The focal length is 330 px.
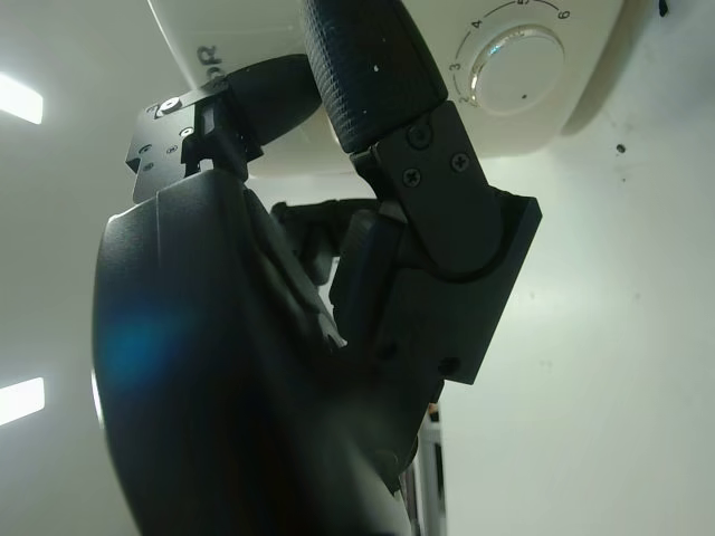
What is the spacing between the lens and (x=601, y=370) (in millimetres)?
153

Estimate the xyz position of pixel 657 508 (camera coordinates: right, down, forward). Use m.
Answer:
(0.118, 0.095, 0.121)

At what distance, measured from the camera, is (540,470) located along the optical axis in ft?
0.728

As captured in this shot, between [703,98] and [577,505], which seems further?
[577,505]

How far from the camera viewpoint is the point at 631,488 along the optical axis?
0.135 metres

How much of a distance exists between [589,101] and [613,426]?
0.478 ft

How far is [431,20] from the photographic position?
113 mm

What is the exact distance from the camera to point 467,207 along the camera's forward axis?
70mm

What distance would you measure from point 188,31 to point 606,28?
14.7 centimetres

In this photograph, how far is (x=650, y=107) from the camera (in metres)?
0.114

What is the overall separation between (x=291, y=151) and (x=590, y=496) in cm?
23.0

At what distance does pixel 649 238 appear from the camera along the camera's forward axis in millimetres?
120

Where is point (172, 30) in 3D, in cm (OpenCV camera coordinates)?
(-6.3, -8.1, 11.7)

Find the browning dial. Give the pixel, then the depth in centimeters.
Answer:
(516, 70), 11.3 centimeters

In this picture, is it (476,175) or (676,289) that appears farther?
(676,289)

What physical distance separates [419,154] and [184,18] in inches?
4.14

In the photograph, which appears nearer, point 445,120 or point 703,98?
point 445,120

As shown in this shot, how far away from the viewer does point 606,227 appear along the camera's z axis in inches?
5.63
